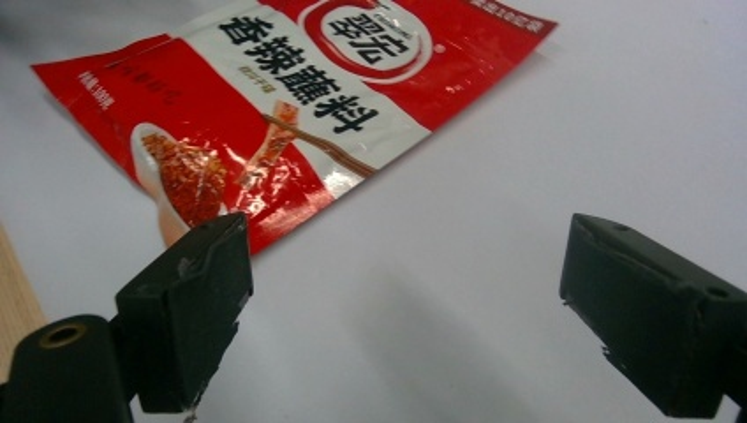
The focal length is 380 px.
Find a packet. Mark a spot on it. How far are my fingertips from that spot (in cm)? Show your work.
Where the fingertips would meet: pixel (403, 233), depth ≈ 11.2 cm
Packet: pixel (251, 110), depth ≈ 17.5 cm
Forward = object depth - fingertip depth = 17.5 - 11.2 = 6.3 cm
Right of the fingertips ≈ -6.4 cm
Down from the fingertips ≈ -5.3 cm
Straight-line distance = sqrt(forward^2 + right^2 + down^2) = sqrt(6.3^2 + (-6.4)^2 + (-5.3)^2) = 10.4 cm
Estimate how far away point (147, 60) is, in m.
0.190
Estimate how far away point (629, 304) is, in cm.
7.2
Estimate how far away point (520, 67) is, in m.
0.217
